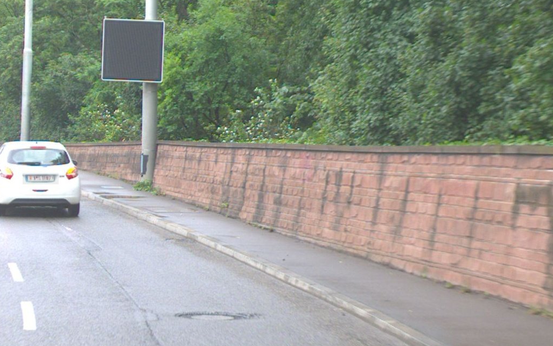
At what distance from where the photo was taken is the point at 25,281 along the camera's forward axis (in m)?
23.9

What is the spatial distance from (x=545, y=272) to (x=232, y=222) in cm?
1624

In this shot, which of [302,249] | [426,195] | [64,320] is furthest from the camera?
[302,249]

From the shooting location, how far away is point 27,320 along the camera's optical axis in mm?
18994

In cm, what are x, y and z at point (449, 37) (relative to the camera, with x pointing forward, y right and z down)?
(2624, 244, -189)

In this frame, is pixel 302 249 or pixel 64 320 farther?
pixel 302 249

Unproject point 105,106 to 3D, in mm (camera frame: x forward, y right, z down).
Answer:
(64047, -5959, -2297)

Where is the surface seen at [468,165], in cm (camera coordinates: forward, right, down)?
(2196, 227, -8)

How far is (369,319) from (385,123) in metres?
10.7

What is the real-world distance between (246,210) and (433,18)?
10.1 metres

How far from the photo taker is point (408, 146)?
96.2 ft

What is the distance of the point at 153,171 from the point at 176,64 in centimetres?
402

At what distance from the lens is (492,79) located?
2569 cm

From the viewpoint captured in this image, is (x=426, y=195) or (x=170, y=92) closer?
(x=426, y=195)

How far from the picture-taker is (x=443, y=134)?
85.7ft

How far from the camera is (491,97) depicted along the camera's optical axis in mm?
25352

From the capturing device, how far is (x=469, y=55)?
26.8m

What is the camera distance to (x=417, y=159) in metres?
24.0

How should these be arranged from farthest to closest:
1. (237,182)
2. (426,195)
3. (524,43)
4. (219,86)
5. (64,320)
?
1. (219,86)
2. (237,182)
3. (524,43)
4. (426,195)
5. (64,320)

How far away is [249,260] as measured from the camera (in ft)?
88.2

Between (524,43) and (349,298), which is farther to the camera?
(524,43)

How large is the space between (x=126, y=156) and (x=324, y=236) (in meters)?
23.9

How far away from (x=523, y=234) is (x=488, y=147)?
533cm
